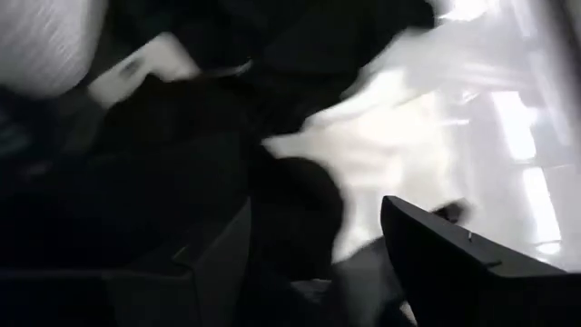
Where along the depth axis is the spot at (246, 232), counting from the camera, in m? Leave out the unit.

0.095

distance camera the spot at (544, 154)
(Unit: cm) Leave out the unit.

28.5

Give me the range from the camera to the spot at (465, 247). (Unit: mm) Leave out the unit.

67

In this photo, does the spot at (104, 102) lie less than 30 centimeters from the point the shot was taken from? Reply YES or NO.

YES

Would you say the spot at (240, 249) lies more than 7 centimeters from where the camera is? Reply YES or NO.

YES

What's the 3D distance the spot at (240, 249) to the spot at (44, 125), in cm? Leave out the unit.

11.1

